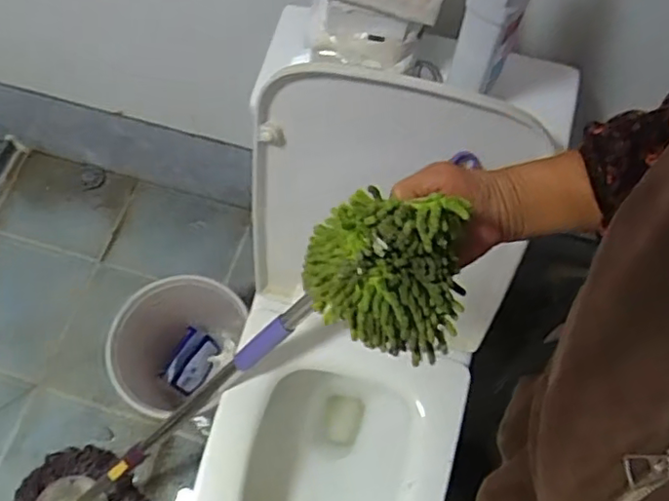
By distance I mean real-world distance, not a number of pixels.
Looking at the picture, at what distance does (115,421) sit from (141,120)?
63.7 centimetres

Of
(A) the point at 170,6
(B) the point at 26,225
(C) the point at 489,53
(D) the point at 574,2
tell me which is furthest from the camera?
(B) the point at 26,225

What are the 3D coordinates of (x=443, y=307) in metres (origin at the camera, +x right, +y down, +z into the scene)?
(0.081, 0.042, 0.460)

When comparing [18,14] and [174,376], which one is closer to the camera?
[18,14]

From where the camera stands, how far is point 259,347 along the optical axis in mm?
853

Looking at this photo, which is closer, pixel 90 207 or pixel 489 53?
pixel 489 53

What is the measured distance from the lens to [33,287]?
1415mm

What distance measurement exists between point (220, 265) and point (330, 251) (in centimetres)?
108.5

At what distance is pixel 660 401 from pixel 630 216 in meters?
0.098

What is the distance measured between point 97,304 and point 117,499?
420 mm

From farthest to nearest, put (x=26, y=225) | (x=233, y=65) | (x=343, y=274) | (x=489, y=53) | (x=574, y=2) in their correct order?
(x=26, y=225), (x=233, y=65), (x=574, y=2), (x=489, y=53), (x=343, y=274)

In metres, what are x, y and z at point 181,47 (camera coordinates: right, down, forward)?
(-0.266, -0.355, 1.081)

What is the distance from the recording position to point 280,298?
981mm

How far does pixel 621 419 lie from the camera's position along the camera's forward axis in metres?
0.283

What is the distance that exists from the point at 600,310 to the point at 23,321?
4.437 feet

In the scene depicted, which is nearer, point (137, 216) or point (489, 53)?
point (489, 53)

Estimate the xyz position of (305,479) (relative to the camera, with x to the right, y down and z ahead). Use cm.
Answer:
(-4.9, 38.6, 104.6)

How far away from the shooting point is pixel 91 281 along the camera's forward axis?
1418 mm

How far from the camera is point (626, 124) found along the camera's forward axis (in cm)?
46.2

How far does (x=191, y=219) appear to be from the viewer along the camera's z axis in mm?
1512

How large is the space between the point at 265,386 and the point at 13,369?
0.724 meters

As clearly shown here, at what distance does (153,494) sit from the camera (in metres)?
1.260

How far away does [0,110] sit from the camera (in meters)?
1.401
